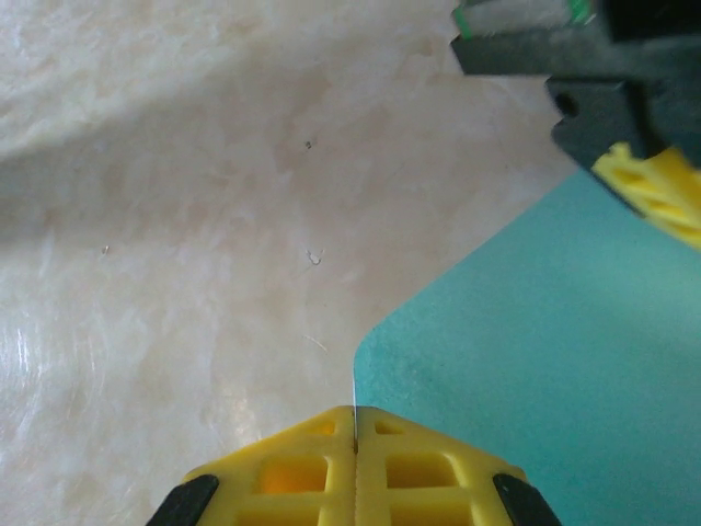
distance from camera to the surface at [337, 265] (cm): 15.8
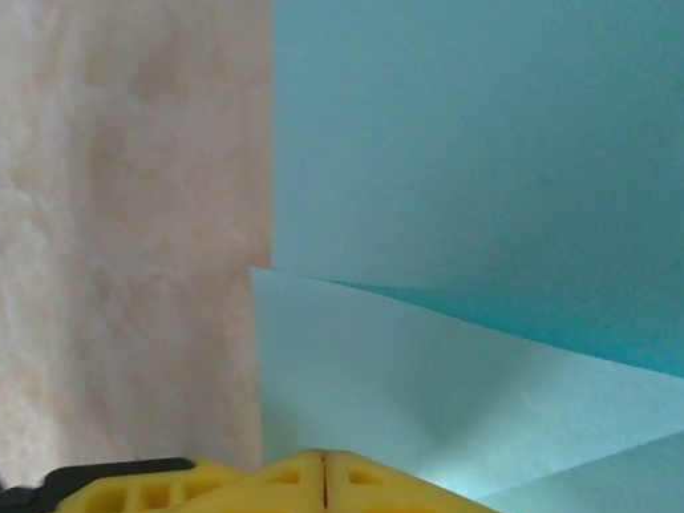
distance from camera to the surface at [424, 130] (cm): 10.4
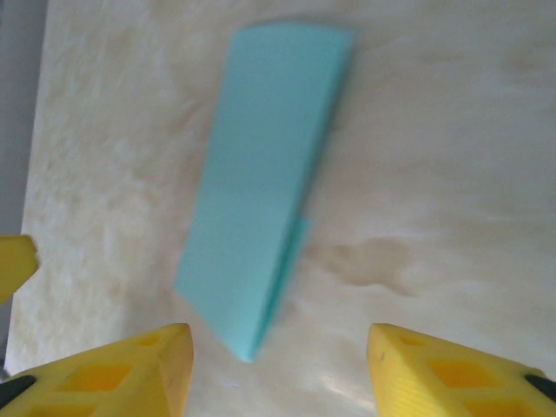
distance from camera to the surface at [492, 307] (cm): 14.4
